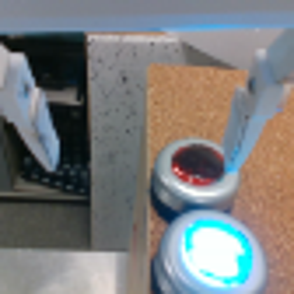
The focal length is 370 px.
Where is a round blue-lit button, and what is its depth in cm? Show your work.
Pixel: (204, 250)
Edges: (159, 252), (260, 252)
Span in pixels = 260 - 159 = 101 px
Actual span ~ 6.1 cm
Depth = focal length * actual span / span in pixels = 370 * 6.1 / 101 = 22.3 cm
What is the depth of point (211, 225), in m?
0.235
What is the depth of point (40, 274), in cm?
70.4
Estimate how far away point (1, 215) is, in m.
1.847
